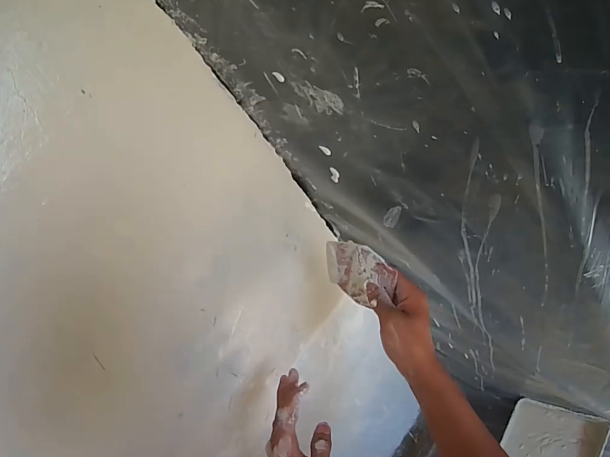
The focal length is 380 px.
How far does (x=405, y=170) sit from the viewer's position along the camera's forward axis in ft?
1.260

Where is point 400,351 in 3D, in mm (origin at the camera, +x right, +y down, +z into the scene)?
(104, 129, 372)

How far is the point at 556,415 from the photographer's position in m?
0.697

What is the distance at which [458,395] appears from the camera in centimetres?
35.4

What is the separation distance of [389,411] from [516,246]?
60.1 centimetres

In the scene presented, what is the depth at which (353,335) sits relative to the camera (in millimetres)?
642

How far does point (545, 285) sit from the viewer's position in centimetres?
39.4

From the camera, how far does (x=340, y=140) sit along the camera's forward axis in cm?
39.7

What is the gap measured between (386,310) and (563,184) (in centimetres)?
22.8

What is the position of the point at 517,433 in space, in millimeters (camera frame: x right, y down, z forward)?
(541, 487, 715)

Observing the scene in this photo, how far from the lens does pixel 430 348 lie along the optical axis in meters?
0.380

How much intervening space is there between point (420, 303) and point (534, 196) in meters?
0.170

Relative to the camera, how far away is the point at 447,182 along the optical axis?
1.199ft

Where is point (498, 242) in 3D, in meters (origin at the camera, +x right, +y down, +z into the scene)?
(0.225, 0.012, 0.392)

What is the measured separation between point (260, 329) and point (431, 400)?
9.52 inches

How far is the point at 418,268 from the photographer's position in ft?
1.718

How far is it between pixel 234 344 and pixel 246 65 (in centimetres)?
33.9

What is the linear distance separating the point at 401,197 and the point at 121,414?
1.364 feet
